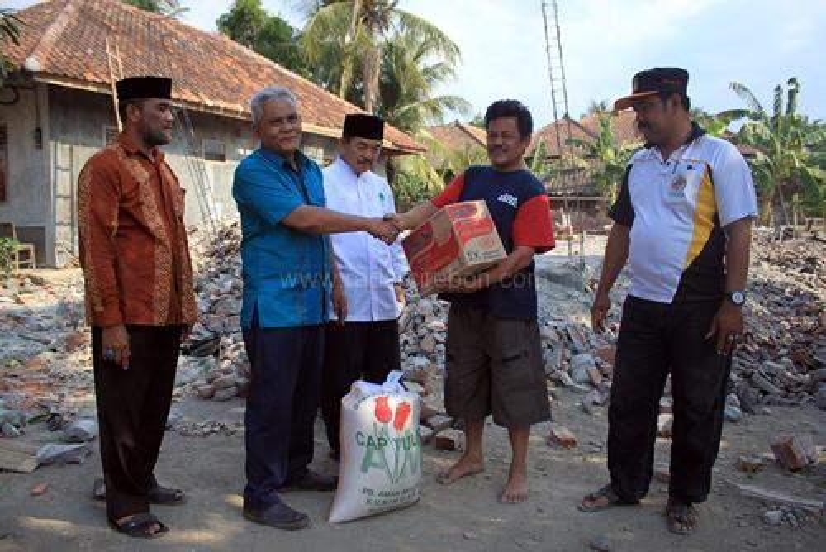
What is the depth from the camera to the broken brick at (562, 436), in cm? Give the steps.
Edge pixels: (548, 434), (577, 442)
Physical size across the line of sight ≈ 19.9 cm
Apparent size = √((577 - 548)² + (442 - 434)²) = 30 px
Focal length ≈ 660 px
Distance from the camera = focal length · physical size / apparent size = 660 · 19.9 / 30 = 437.8 cm
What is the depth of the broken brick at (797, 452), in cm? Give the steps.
Edge pixels: (772, 453), (818, 453)
Physical size across the line of sight ≈ 27.2 cm
Apparent size = 818 - 772 = 46 px
Distance from the camera = focal length · physical size / apparent size = 660 · 27.2 / 46 = 390.3 cm
